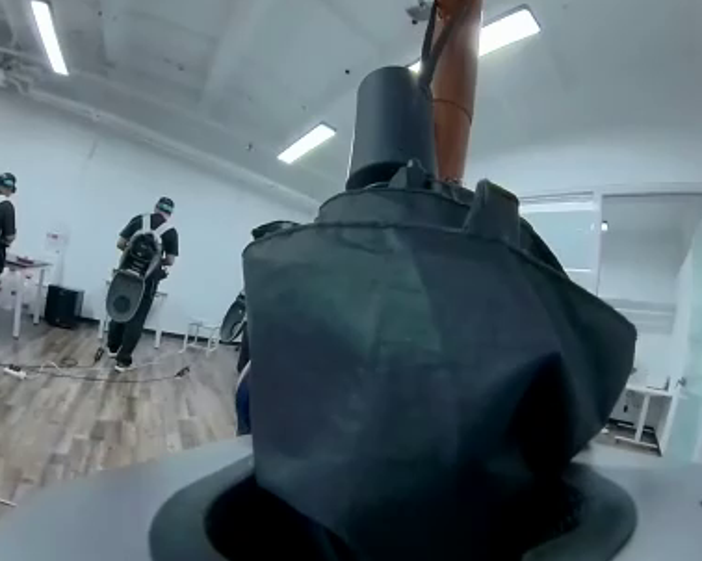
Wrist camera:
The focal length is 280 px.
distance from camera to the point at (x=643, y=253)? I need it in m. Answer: Approximately 2.310 m.
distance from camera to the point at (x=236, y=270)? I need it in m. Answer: Approximately 4.709 m.
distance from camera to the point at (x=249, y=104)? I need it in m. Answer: Approximately 4.098 m.
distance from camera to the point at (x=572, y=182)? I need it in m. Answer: Approximately 1.963 m.
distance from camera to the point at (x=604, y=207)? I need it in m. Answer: Approximately 1.788 m.
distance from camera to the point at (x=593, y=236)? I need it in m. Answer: Approximately 1.713 m.
